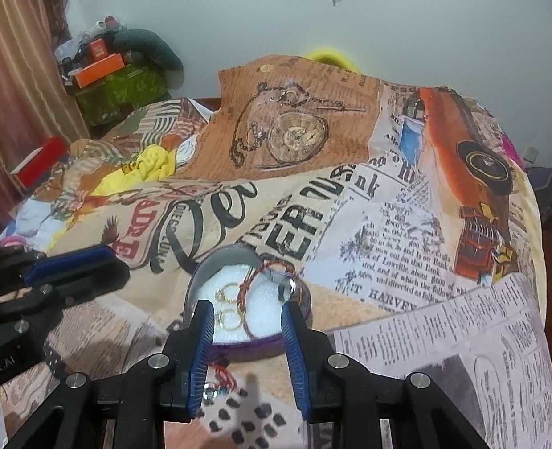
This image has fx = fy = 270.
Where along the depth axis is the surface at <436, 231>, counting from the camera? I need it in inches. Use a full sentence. The range from the camera to the surface at <436, 231> is 10.8 inches.
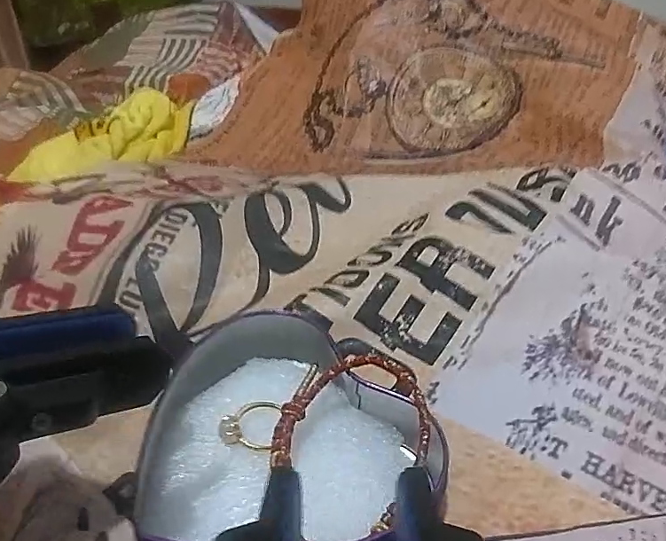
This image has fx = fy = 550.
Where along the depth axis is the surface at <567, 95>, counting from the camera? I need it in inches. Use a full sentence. The range from the camera to the surface at <567, 95> is 17.3 inches.
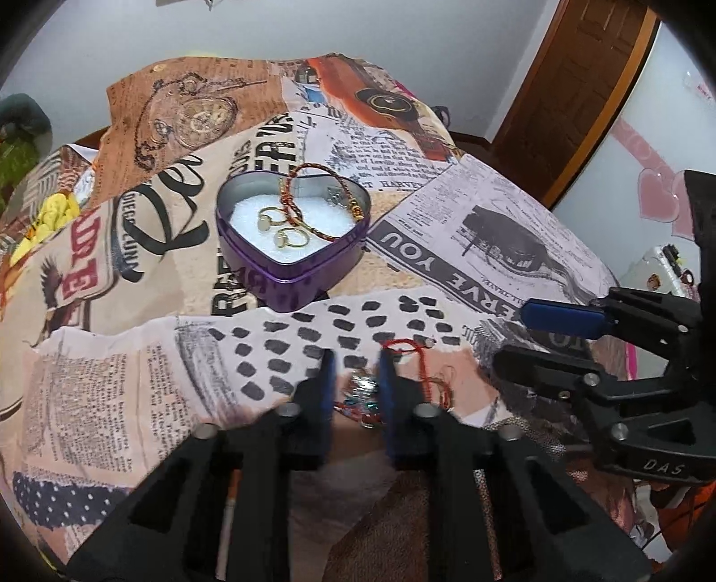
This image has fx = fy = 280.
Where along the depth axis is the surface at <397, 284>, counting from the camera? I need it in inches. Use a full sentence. The range from the camera to the surface at <397, 284> is 6.7 inches.
